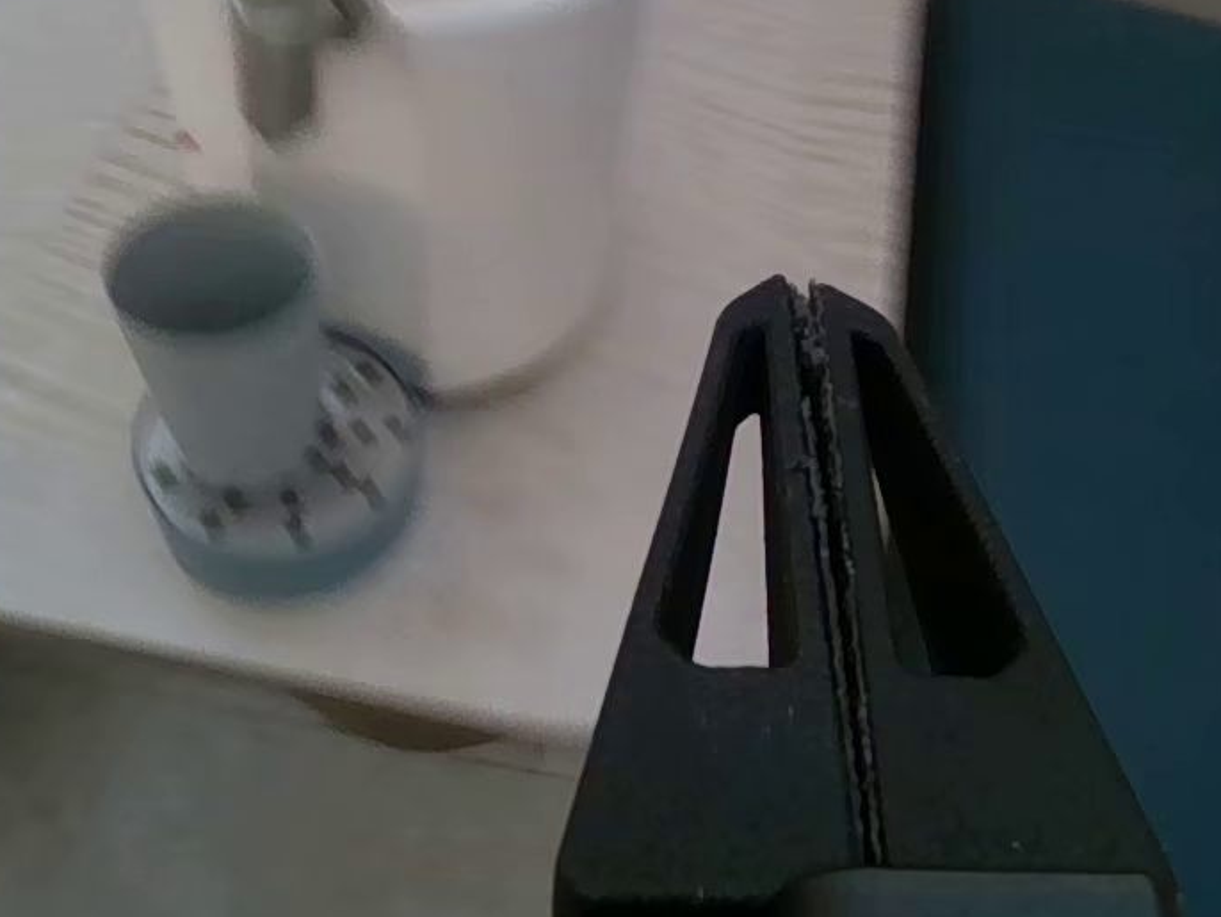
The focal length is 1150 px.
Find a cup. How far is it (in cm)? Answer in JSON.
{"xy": [210, 267], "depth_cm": 43.5}
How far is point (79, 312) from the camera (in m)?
0.576
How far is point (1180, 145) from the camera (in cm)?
123.1
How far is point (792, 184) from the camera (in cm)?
68.8
